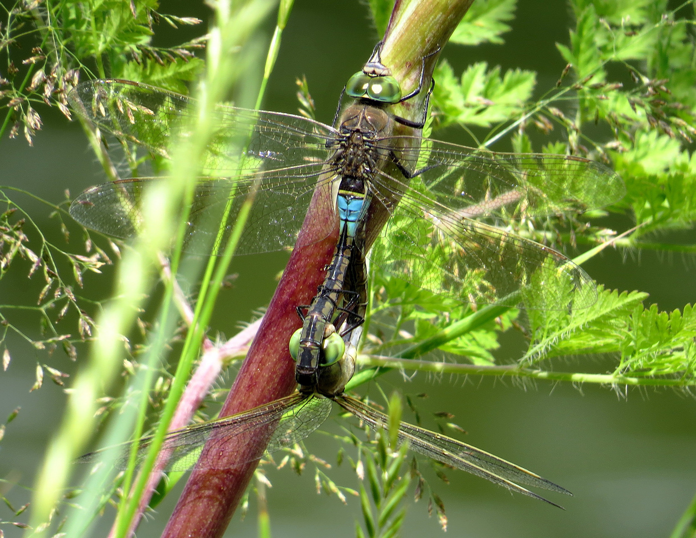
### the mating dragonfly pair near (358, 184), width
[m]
0.098 m

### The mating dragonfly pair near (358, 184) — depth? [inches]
5.2 in

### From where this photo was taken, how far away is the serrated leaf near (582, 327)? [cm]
15.1 cm

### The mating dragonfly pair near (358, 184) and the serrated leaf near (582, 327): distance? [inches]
2.2 in

